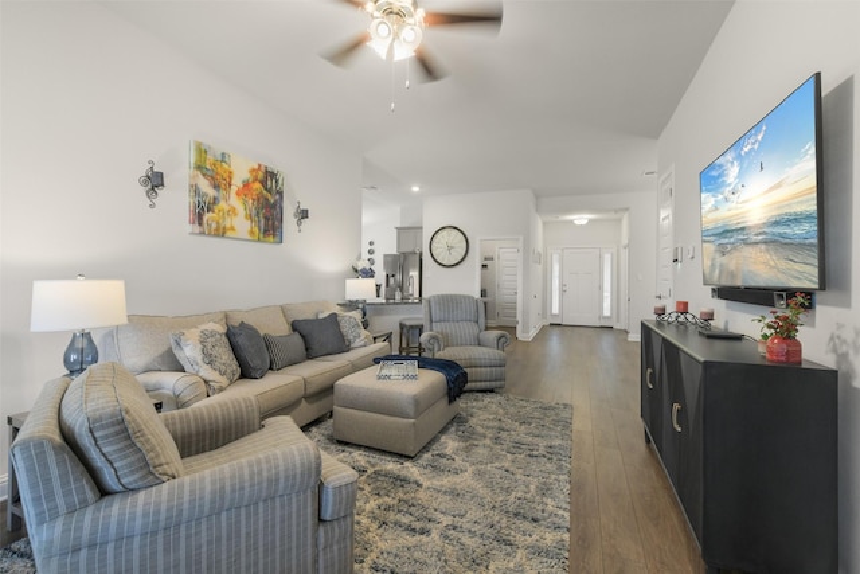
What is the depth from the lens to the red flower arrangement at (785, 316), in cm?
139.3
